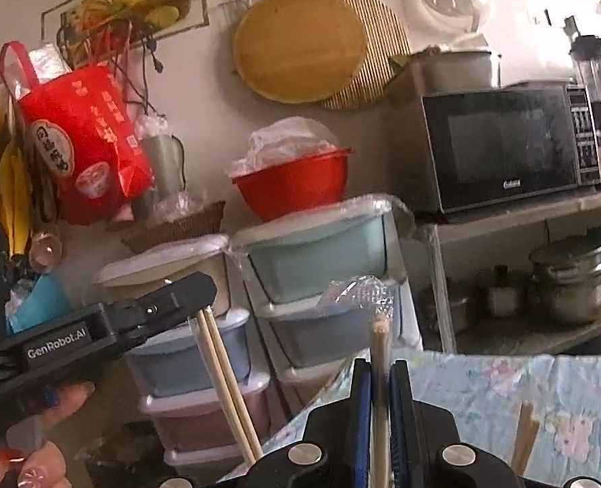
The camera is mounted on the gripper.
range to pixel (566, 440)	38.8 cm.
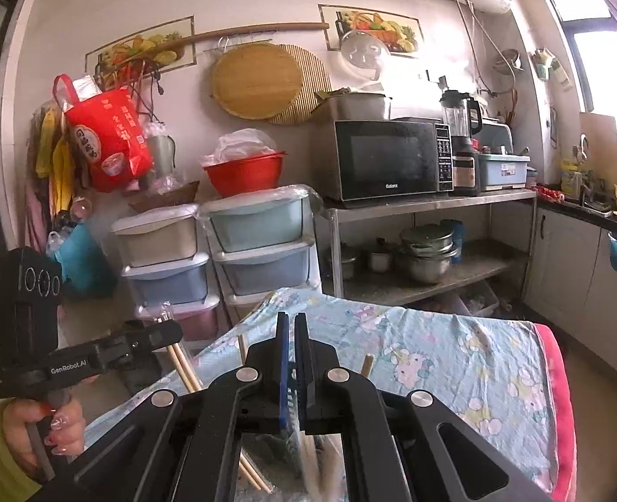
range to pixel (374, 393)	7.0 cm.
